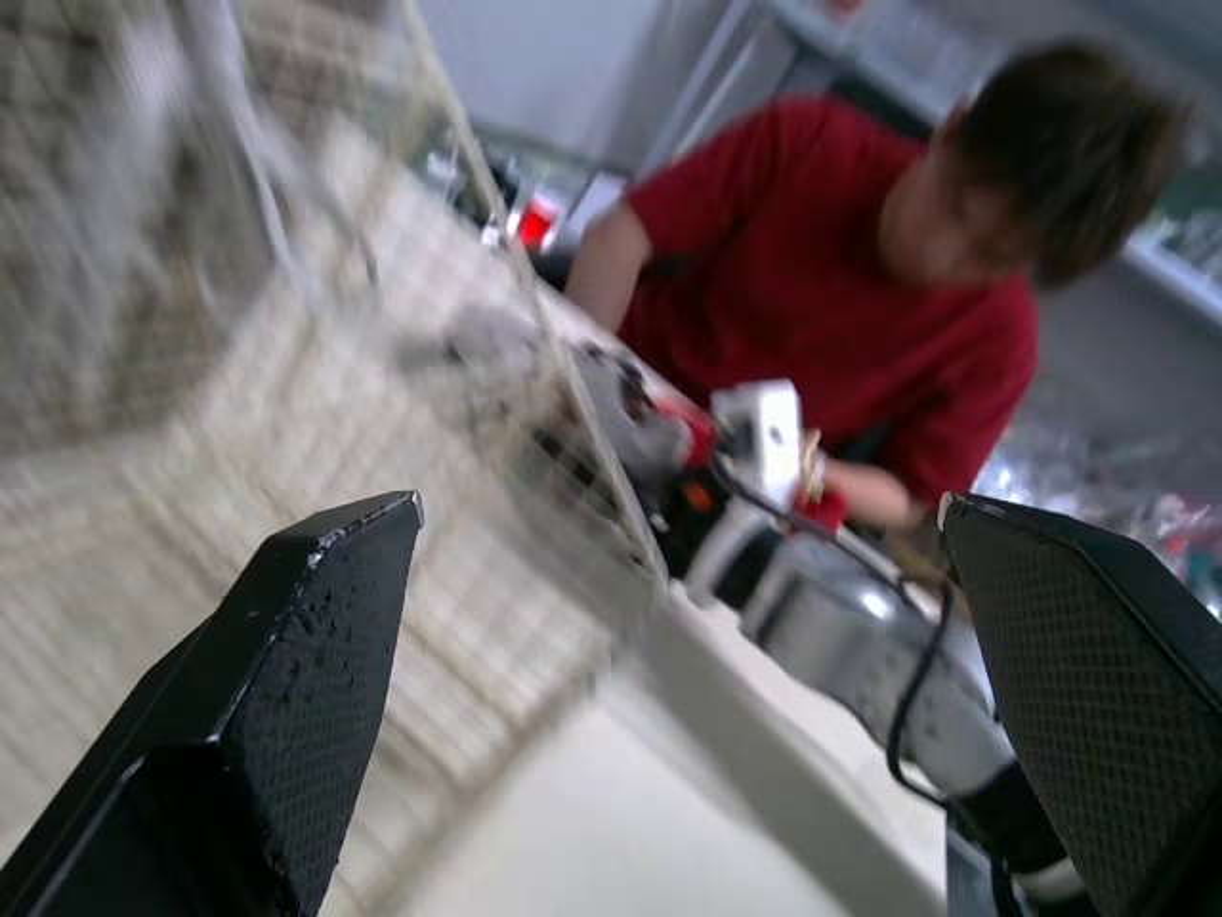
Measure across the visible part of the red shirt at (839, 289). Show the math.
Real size ~ 50.9 cm
Edge pixels: (645, 182), (1024, 391)
Size in the image = sqrt((1024 - 645)**2 + (391 - 182)**2) = 433 px
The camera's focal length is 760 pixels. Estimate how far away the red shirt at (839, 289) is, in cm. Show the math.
Depth = focal length * real size / size in the image = 760 * 50.9 / 433 = 89.3 cm
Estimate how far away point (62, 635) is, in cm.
21.8
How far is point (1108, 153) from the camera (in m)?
0.64
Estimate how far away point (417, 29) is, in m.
0.18
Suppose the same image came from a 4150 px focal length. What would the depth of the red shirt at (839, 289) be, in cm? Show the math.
Depth = focal length * real size / size in the image = 4150 * 50.9 / 433 = 487.8 cm
